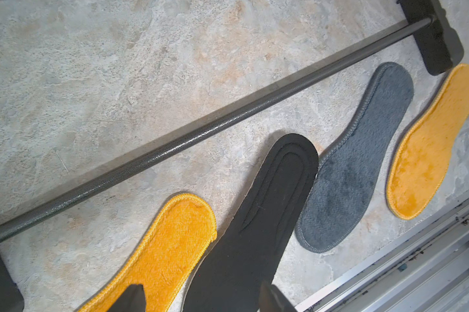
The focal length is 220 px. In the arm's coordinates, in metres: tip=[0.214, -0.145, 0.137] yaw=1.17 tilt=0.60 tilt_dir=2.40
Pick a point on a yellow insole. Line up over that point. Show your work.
Yellow insole: at (170, 251)
Spot straight below the gripper: (176, 235)
Gap right in the picture ≈ -0.006 m
Gap up in the picture ≈ -0.014 m
Picture right, in the arm's axes = (cos(yaw), sin(yaw)) = (cos(1.17), sin(1.17)) = (0.390, 0.921)
Picture up, in the arm's axes = (-sin(yaw), cos(yaw)) = (-0.921, 0.390)
Move = gap right · picture right + gap up · picture up = -0.006 · (0.390, 0.921) + (-0.014) · (-0.921, 0.390) = (0.011, -0.011) m
Goal = tip + move = (0.214, -0.145) + (0.011, -0.011) = (0.225, -0.156) m
Length of the move = √(0.011² + (-0.011)²) = 0.016 m
Lined up before the move (within 0.02 m)? 0.016 < 0.02, so yes
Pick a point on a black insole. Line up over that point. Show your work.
Black insole: at (253, 234)
Spot straight below the gripper: (176, 235)
Gap right in the picture ≈ 0.082 m
Gap up in the picture ≈ -0.003 m
Picture right, in the arm's axes = (cos(yaw), sin(yaw)) = (cos(1.17), sin(1.17)) = (0.390, 0.921)
Picture up, in the arm's axes = (-sin(yaw), cos(yaw)) = (-0.921, 0.390)
Move = gap right · picture right + gap up · picture up = 0.082 · (0.390, 0.921) + (-0.003) · (-0.921, 0.390) = (0.035, 0.074) m
Goal = tip + move = (0.214, -0.145) + (0.035, 0.074) = (0.249, -0.071) m
Length of the move = √(0.035² + 0.074²) = 0.082 m
Lined up before the move (within 0.02 m)? 0.082 ≥ 0.02, so no
